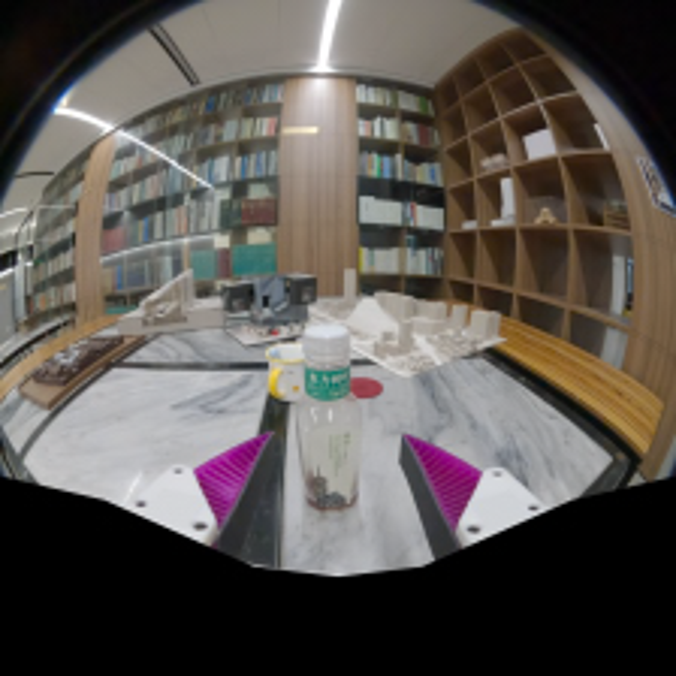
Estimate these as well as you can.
sensor-to-spot at pixel <149, 442> distance	0.33 meters
the spot at pixel <345, 227> range from camera	2.33 meters
d(the spot at pixel <336, 484>, the spot at pixel <248, 248>)	2.44 meters
